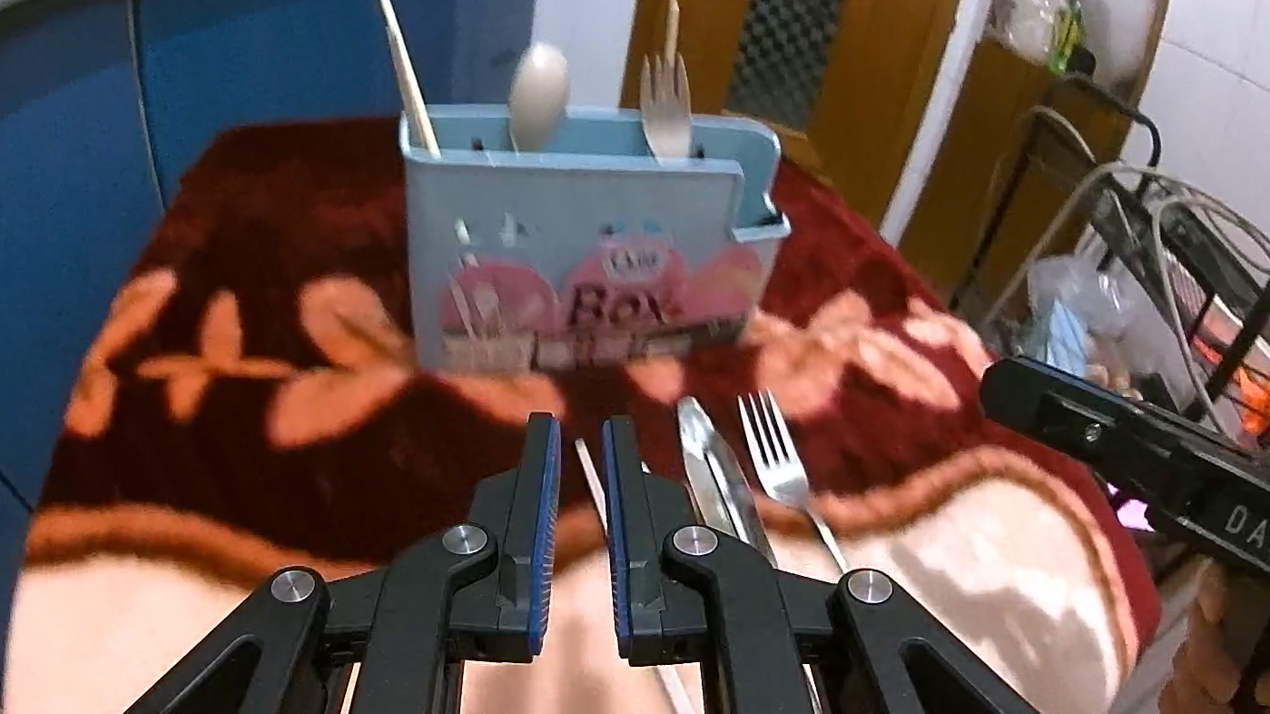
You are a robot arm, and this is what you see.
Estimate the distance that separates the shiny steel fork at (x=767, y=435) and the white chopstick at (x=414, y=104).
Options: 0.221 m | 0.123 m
0.221 m

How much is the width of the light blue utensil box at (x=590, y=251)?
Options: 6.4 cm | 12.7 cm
12.7 cm

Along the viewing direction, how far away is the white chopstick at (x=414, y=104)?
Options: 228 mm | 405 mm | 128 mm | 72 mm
228 mm

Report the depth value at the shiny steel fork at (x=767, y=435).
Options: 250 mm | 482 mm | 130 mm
250 mm

